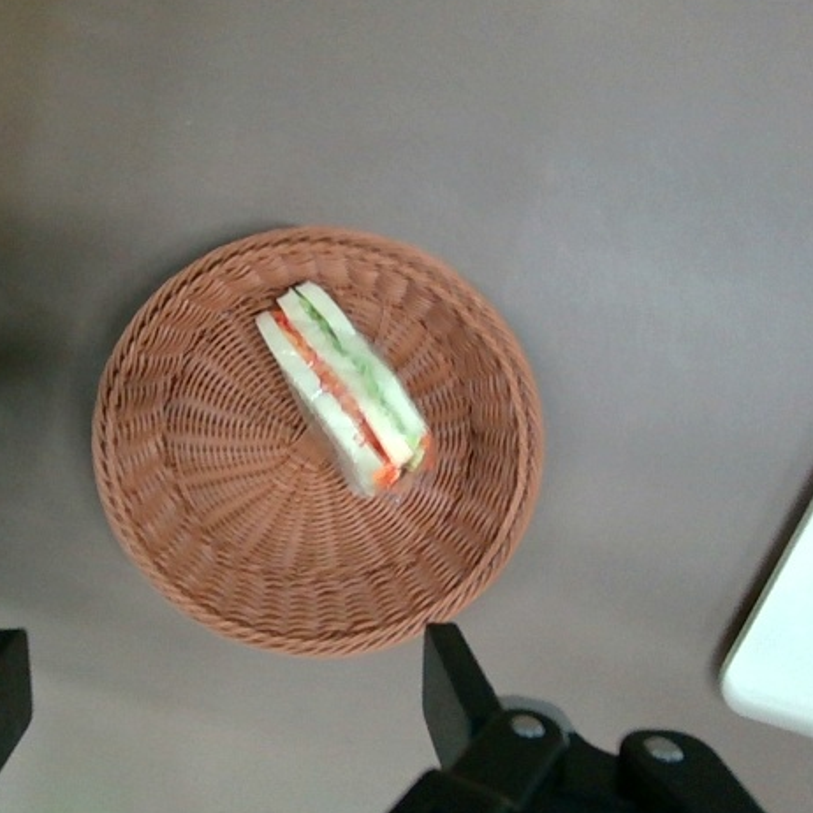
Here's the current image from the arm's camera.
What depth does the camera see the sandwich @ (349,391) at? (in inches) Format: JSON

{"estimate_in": 15.4}

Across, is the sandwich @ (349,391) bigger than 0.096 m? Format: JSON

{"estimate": false}

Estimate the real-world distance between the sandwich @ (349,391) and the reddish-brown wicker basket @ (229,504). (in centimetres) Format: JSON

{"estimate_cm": 16.1}

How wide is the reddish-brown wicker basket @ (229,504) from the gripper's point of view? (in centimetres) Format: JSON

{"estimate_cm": 29.3}

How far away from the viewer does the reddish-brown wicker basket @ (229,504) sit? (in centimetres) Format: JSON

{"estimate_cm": 50.2}

